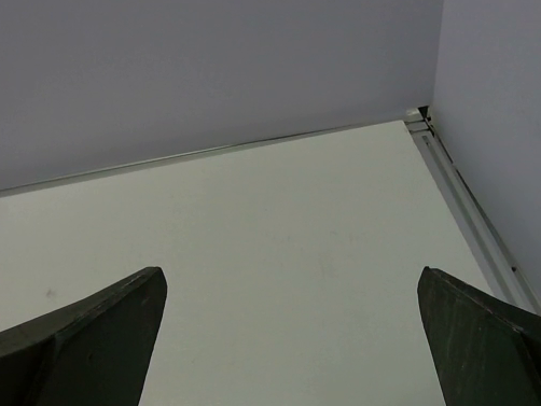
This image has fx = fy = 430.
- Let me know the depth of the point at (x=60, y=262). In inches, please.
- The depth is 26.9 in.
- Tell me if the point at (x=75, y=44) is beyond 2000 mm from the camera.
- Nope.
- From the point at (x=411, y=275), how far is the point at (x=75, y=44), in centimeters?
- roughly 60.8 cm
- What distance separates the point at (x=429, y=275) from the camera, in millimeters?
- The point at (x=429, y=275) sits about 134 mm away.
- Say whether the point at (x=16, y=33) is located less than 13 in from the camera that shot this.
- Nope.
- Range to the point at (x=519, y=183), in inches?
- It's 20.7 in away.
